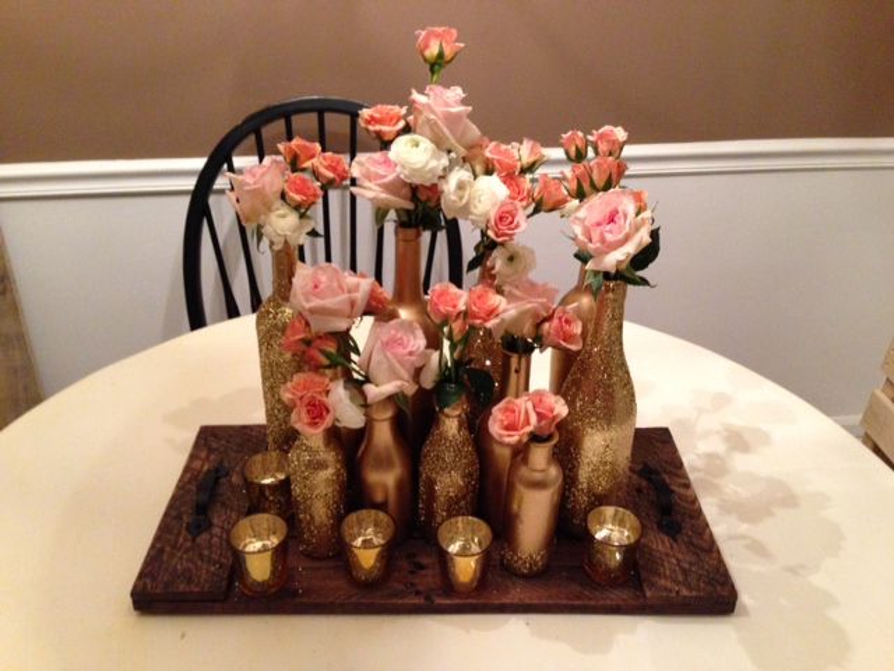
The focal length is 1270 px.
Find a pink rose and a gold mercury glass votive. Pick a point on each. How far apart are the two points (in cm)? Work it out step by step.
Pink rose: at (611, 229), depth ≈ 112.8 cm
Gold mercury glass votive: at (260, 552), depth ≈ 122.1 cm
Difference across the image ≈ 44.5 cm
Depth difference = 122.1 − 112.8 = 9.3 cm
Straight-line distance = √(difference across the image² + depth difference²) = √(44.5² + 9.3²) = 45.5 cm
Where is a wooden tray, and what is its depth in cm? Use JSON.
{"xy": [415, 559], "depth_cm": 129.6}
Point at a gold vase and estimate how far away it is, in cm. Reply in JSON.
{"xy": [598, 415], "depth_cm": 128.7}
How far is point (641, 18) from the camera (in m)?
2.119
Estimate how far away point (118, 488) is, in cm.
141.4
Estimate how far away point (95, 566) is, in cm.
129.8
